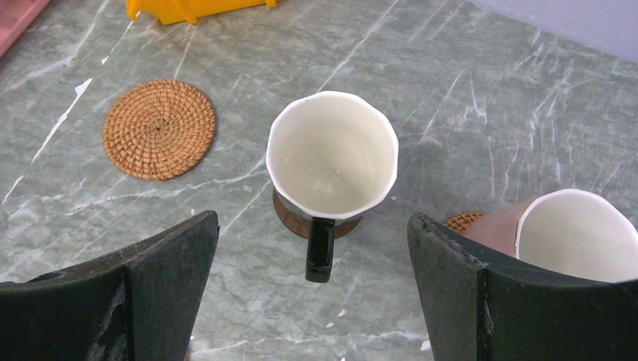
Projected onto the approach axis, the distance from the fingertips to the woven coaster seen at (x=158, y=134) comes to 15.4 centimetres.
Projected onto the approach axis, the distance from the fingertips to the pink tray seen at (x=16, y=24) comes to 25.1 centimetres.
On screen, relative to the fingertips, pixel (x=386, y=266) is lower.
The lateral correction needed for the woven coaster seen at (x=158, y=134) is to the left.
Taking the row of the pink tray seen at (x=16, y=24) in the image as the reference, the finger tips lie below it.
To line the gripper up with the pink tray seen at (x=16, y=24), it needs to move 31.0 centimetres to the left.
